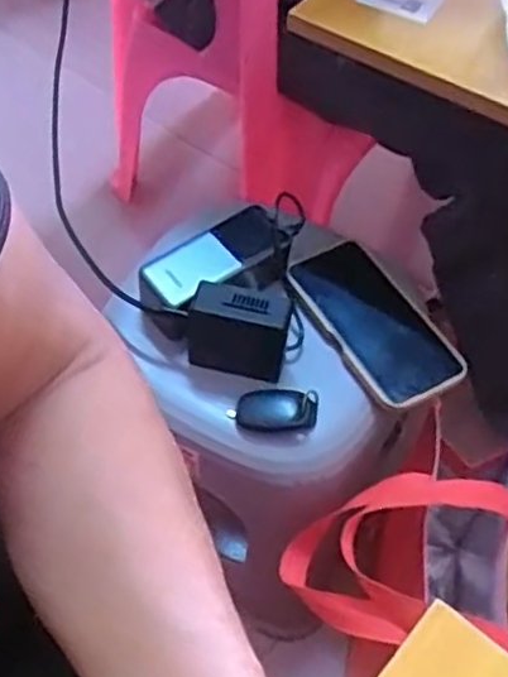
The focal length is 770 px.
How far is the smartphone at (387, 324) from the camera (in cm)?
65.7
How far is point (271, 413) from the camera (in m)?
0.600
